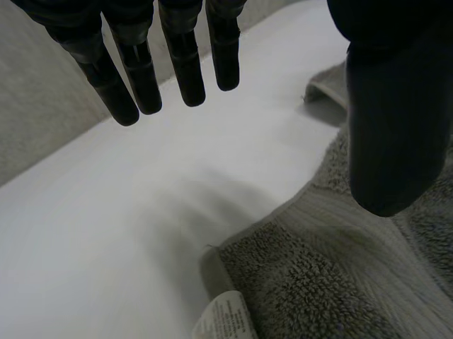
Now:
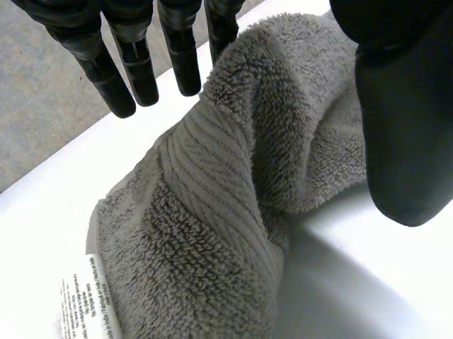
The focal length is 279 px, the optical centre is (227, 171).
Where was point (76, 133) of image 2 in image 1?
out of view
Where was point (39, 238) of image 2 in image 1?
out of view
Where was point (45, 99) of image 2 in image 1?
out of view
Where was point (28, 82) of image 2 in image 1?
out of view
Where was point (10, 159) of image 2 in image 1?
out of view
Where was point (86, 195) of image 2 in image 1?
out of view
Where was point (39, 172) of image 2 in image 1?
out of view
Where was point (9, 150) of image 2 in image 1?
out of view
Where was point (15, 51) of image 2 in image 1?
out of view
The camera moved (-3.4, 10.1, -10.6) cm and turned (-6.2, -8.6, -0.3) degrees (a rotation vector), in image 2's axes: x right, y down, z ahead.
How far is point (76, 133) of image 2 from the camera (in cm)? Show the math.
Match in image 1: out of view, so can't triangulate
Depth by eye: about 68.8 cm
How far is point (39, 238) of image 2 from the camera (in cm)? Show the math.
Match in image 1: out of view, so can't triangulate
Depth by eye: about 46.3 cm
